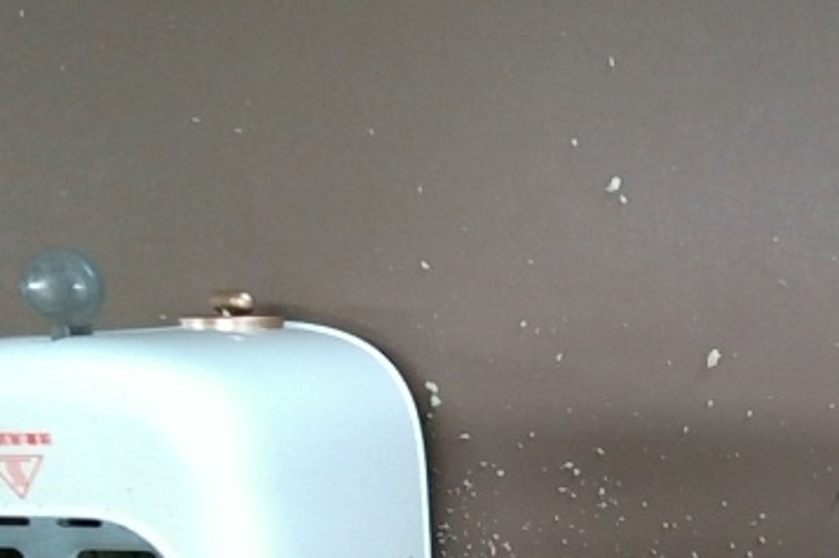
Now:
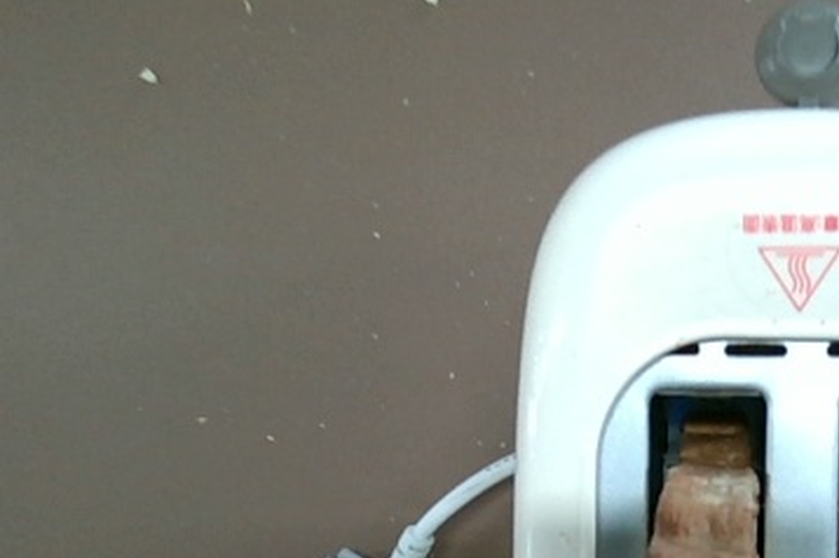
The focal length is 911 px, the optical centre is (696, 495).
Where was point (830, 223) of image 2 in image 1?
[31, 439]
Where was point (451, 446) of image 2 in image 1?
hidden
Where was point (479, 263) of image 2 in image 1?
hidden
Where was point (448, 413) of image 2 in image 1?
hidden
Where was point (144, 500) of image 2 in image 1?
out of view
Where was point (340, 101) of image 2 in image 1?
out of view
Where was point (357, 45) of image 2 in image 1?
out of view
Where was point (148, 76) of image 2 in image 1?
out of view
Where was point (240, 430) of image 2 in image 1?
out of view
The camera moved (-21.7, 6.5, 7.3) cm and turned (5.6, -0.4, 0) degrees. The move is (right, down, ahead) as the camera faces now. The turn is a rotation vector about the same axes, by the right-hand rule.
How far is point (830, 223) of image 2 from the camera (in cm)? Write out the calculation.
Match in image 1: (31, 439)
Lens distortion: too large to triangulate
Depth ≈ 18.7 cm
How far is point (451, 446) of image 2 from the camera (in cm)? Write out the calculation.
Match in image 1: hidden, so can't triangulate
Depth ≈ 35.6 cm
